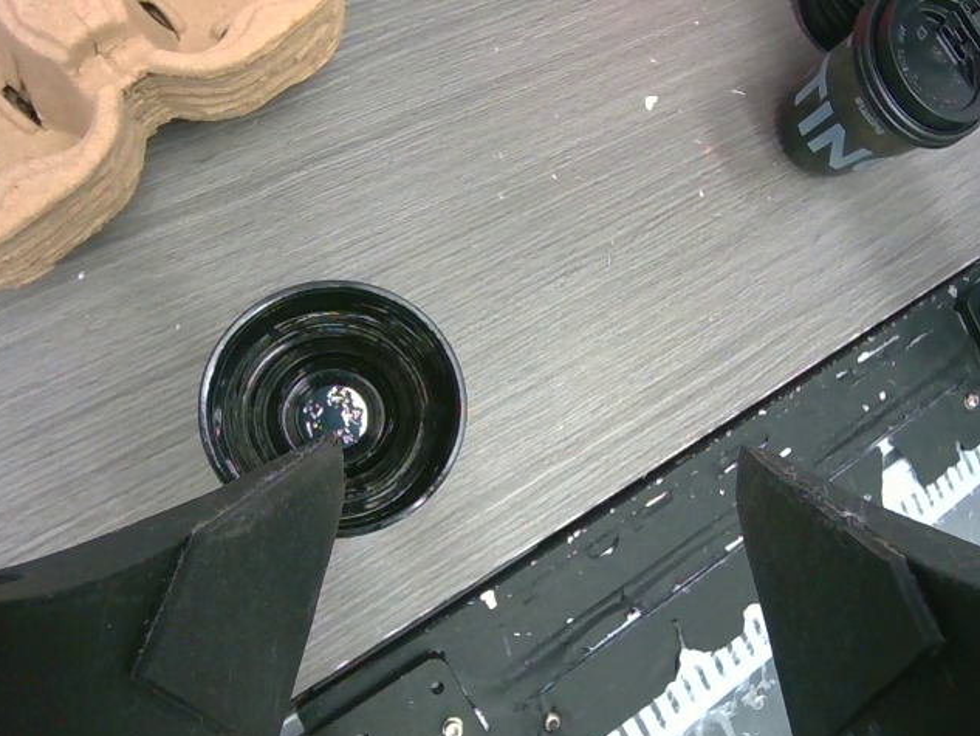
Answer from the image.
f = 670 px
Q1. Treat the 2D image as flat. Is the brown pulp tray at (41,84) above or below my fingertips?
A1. Above.

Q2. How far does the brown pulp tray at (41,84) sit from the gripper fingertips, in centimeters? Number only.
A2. 24.8

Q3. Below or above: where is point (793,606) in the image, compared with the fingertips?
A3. Below.

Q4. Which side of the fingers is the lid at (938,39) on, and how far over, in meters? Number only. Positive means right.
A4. 0.206

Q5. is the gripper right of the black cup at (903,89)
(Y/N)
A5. N.

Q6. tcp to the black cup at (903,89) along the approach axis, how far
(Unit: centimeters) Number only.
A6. 24.4

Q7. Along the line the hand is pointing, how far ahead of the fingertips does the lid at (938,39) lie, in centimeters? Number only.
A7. 27.4

